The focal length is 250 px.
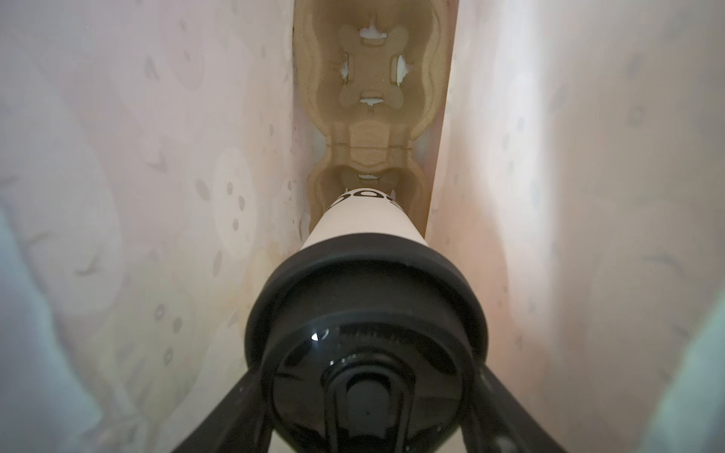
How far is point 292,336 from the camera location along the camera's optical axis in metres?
0.069

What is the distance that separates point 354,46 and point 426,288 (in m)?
0.194

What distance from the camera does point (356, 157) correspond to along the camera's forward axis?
20.2cm

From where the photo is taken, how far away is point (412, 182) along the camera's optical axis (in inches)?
8.28

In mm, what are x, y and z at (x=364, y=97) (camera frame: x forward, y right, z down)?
(207, -1, -91)

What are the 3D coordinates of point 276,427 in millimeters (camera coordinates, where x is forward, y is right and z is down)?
(81, -29, 64)

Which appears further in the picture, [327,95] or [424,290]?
[327,95]

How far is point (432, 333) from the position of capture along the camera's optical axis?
6.8 centimetres

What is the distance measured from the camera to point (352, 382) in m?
0.072

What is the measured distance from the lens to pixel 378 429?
6.1 centimetres

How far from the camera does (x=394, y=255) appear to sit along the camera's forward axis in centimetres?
7.4

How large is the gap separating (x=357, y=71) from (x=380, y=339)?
7.78 inches

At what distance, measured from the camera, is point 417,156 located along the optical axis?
0.687 feet

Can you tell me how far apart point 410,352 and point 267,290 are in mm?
47

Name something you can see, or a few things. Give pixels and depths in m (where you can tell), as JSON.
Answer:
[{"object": "takeout coffee", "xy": [364, 227]}, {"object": "pulp tray", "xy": [373, 78], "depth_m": 0.208}]

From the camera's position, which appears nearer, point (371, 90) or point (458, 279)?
point (458, 279)

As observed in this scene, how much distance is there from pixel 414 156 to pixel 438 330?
0.160m

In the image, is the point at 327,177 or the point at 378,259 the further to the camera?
the point at 327,177
